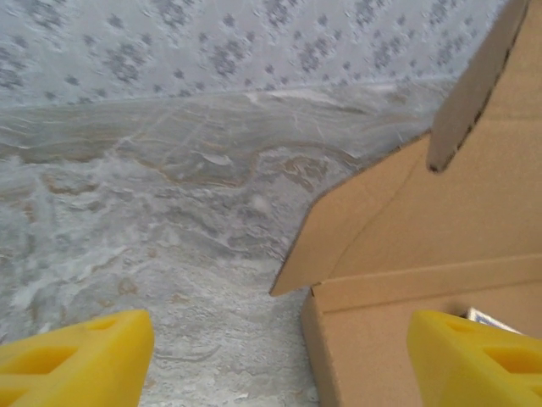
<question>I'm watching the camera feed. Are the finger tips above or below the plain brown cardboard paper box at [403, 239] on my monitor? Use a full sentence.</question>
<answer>In the image, the finger tips are below the plain brown cardboard paper box at [403, 239].</answer>
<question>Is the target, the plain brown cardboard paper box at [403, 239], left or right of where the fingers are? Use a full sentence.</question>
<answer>Relative to my fingers, the plain brown cardboard paper box is on my right.</answer>
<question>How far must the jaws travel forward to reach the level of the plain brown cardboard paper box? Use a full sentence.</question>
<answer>The approach-axis offset between the TCP and the plain brown cardboard paper box is 10.1 centimetres.</answer>
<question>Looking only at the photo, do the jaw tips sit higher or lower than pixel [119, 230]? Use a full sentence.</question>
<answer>In the photo, the jaw tips appear lower than pixel [119, 230].</answer>
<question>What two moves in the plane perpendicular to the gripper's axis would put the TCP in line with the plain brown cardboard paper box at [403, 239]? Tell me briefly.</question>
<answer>It's 7.4 centimetres to the right and 3.2 centimetres down.</answer>
